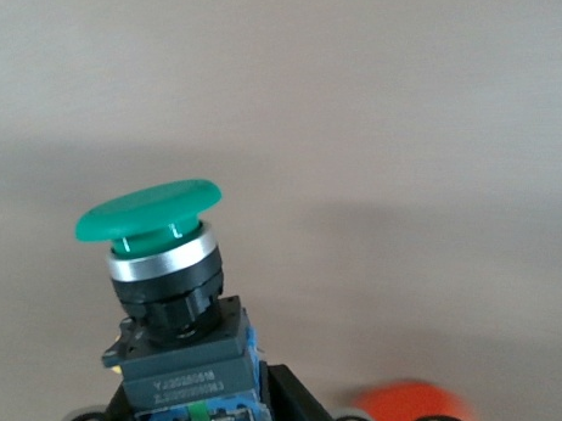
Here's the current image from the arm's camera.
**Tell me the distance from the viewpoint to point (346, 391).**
23.6 cm.

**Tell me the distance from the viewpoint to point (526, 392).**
22.9 cm.

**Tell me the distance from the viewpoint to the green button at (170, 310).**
11.0 cm.

